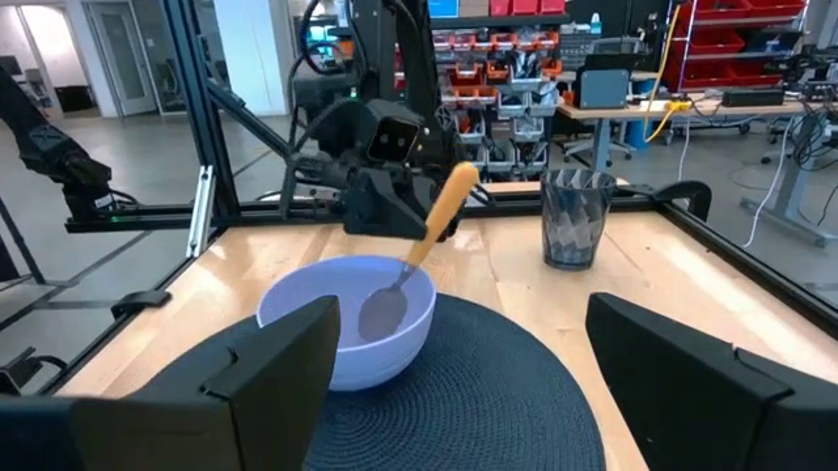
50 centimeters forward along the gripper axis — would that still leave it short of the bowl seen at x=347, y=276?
no
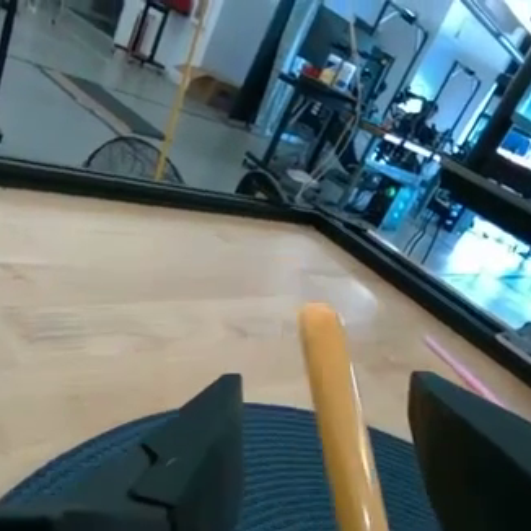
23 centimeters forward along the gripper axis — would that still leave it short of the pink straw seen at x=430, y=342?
yes
